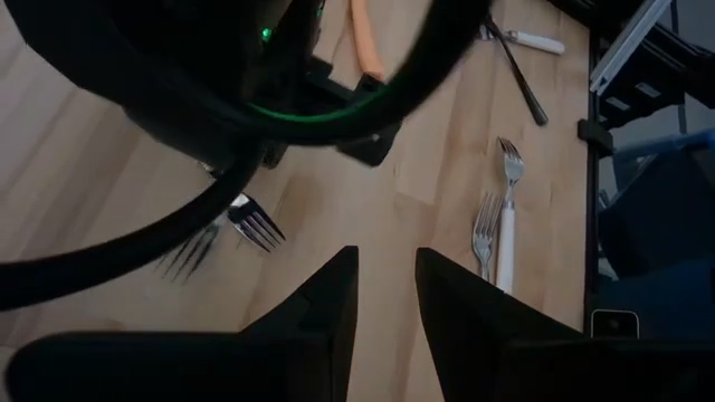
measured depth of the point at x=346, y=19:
35.8cm
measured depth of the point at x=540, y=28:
47.8cm
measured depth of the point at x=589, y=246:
41.1cm
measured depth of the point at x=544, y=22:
48.4cm
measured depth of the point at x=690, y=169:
94.0cm
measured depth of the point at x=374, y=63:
34.4cm
